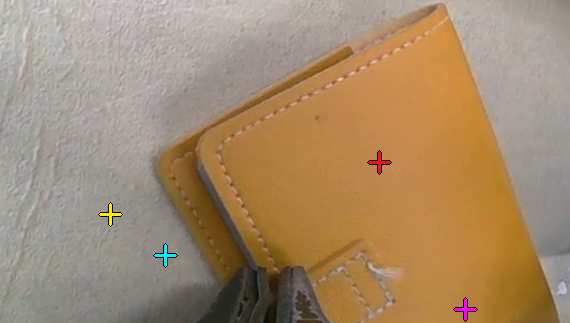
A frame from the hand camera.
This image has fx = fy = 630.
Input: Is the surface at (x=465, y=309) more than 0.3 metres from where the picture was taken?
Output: Nope.
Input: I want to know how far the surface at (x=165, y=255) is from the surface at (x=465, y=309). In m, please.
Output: ~0.079 metres.
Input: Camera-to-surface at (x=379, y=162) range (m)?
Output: ~0.149 metres.
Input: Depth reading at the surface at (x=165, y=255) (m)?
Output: ~0.153 metres.
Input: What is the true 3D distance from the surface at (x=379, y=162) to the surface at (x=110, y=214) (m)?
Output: ~0.064 metres.
